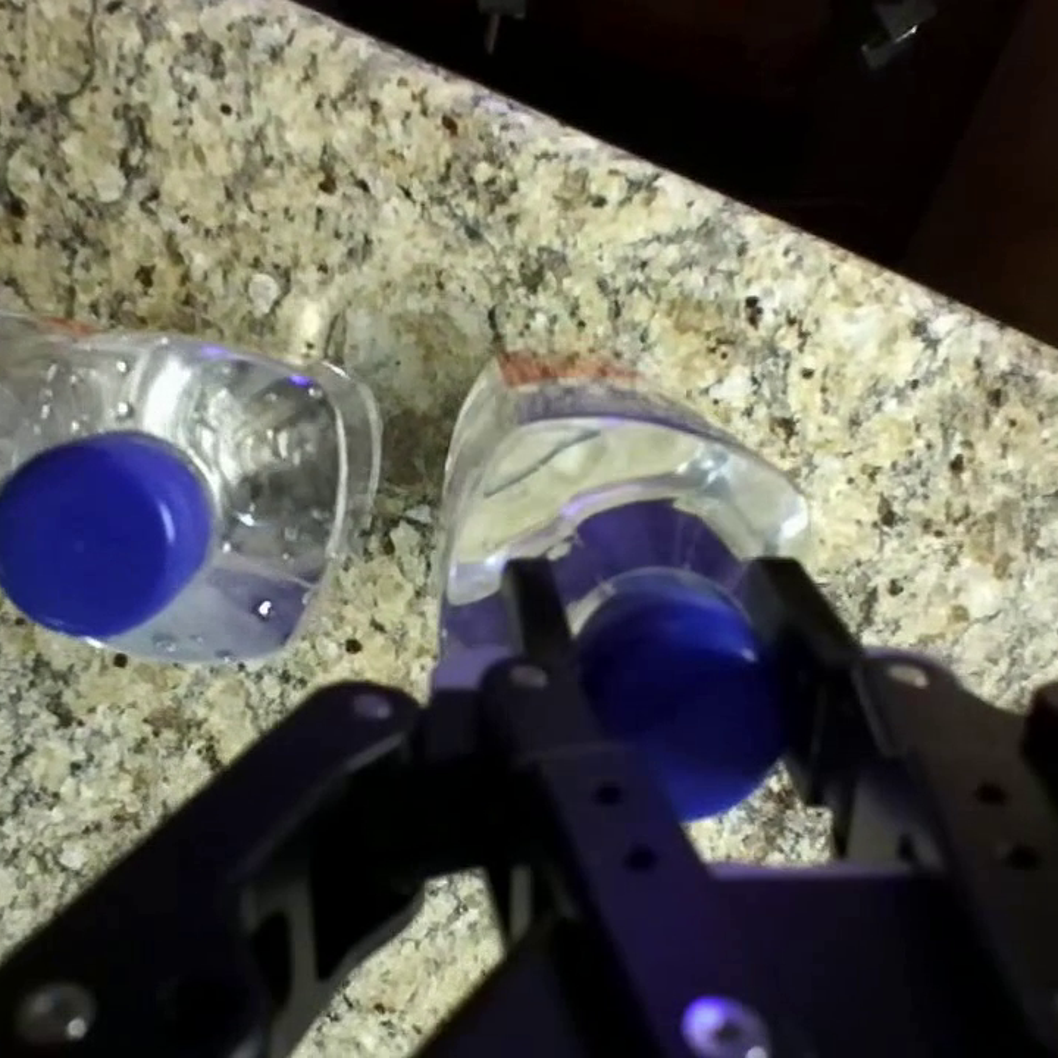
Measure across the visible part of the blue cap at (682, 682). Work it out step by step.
Real size ≈ 3.4 cm
Edge pixels: (607, 595), (764, 776)
Apparent size = sqrt((764 - 607)^2 + (776 - 595)^2) = 240 px
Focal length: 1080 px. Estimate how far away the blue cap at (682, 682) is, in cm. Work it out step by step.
Depth = focal length * real size / apparent size = 1080 * 3.4 / 240 = 15.3 cm
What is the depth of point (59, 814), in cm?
35.4
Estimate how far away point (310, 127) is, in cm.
32.5
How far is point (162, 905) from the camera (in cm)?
8.9
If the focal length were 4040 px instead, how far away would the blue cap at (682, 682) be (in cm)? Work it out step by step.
Depth = focal length * real size / apparent size = 4040 * 3.4 / 240 = 57.2 cm
